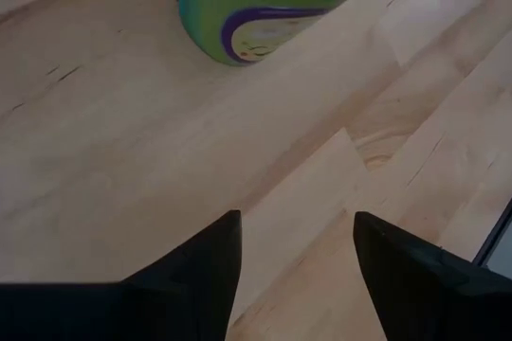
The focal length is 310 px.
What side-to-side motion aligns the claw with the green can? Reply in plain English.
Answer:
Taken left-right from the claw, the green can is located 0.026 m to the left.
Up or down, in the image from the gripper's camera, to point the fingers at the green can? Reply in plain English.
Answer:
For the fingers to point right at the green can, the wrist-cam view says move up.
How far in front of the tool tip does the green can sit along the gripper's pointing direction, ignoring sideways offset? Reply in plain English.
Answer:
The fingertips would draw even with the green can after a forward move of 0.053 m.
